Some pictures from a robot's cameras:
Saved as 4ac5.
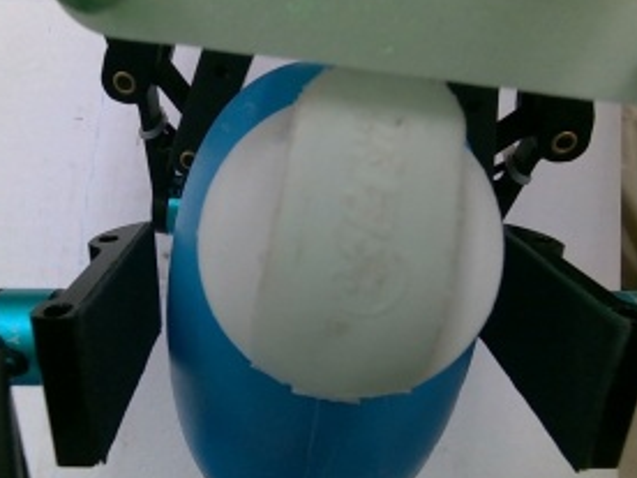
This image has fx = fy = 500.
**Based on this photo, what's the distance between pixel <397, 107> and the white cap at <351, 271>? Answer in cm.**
2.0 cm

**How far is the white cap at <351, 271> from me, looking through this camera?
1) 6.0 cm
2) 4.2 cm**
1

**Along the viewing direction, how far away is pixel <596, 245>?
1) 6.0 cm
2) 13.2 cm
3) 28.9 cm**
3

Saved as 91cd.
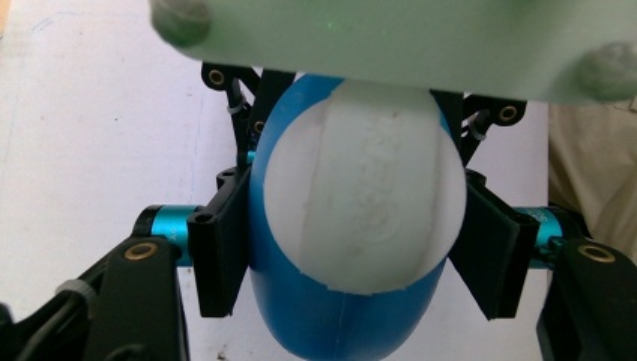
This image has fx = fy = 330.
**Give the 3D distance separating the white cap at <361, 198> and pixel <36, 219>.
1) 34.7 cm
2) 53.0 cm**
1

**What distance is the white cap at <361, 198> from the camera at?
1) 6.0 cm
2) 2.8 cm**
1

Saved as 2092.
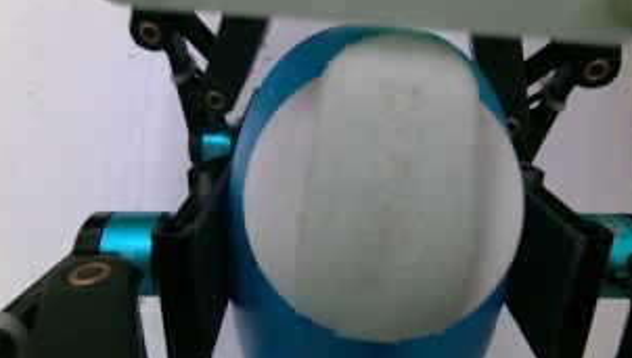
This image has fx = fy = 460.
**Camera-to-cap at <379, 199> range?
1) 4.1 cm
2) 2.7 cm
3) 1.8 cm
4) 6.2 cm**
4

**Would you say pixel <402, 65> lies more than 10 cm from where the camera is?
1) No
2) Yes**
1

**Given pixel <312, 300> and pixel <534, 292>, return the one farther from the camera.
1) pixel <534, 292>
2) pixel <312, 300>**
1

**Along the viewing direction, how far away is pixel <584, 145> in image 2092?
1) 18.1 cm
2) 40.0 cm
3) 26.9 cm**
3

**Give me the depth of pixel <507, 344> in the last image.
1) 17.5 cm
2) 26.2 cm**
2

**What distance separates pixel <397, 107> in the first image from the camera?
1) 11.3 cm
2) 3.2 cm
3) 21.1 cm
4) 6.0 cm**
4

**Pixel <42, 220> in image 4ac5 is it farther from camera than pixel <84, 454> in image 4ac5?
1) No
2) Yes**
2

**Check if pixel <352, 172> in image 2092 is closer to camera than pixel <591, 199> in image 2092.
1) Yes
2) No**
1

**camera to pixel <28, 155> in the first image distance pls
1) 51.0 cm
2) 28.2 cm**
2

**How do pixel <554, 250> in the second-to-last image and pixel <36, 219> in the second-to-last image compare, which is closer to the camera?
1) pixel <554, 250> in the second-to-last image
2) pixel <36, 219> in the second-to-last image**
1

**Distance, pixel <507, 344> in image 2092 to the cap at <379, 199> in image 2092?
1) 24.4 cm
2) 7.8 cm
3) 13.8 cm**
1

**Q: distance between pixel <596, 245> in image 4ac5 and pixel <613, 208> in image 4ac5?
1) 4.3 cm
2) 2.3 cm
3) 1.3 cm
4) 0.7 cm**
2

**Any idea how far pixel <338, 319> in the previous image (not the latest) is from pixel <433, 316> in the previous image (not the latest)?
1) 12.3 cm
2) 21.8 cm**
2

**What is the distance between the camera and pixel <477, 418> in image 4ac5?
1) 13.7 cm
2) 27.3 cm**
2

